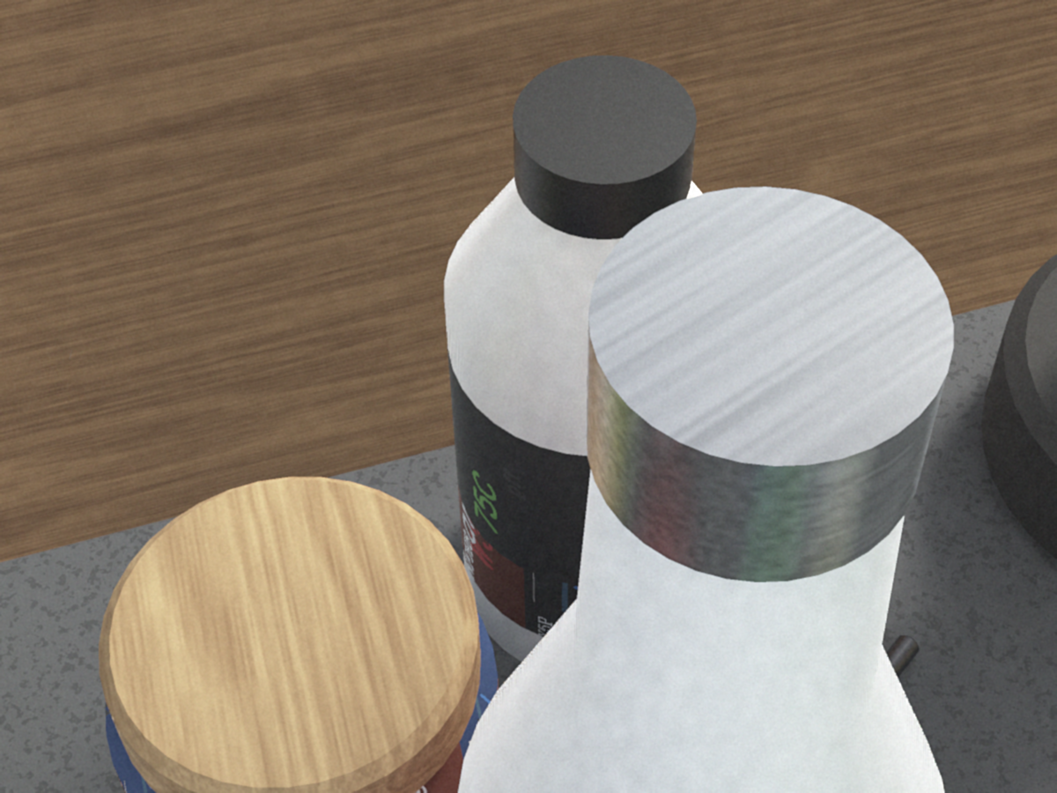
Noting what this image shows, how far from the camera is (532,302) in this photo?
31.5cm

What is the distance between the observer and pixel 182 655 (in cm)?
27.4

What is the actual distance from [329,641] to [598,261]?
79mm

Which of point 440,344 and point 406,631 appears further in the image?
point 440,344

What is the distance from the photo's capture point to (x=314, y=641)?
0.903 ft

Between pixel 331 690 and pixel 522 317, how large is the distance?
0.078m

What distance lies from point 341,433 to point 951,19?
1.185ft

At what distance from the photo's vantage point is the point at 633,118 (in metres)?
0.302

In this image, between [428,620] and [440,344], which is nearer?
[428,620]

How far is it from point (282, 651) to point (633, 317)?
136 millimetres

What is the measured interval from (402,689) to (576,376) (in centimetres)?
7.0

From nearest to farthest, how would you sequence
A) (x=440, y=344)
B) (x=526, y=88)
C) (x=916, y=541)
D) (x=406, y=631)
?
1. (x=406, y=631)
2. (x=526, y=88)
3. (x=916, y=541)
4. (x=440, y=344)

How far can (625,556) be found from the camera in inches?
6.52

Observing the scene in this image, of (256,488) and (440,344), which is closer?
(256,488)

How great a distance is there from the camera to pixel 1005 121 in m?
0.920

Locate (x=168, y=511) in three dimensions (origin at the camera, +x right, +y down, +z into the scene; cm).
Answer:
(-18.5, 5.9, 95.6)

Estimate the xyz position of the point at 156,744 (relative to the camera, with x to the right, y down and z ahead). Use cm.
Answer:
(-5.3, 5.0, 26.5)

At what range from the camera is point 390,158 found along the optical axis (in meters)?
0.810

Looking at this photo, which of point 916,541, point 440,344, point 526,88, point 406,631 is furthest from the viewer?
point 440,344

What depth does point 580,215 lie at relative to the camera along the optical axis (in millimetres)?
300

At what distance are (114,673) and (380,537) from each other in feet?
0.146

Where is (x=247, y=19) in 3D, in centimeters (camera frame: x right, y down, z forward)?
(-11.0, -14.8, 72.9)

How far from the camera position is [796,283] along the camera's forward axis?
0.155 m
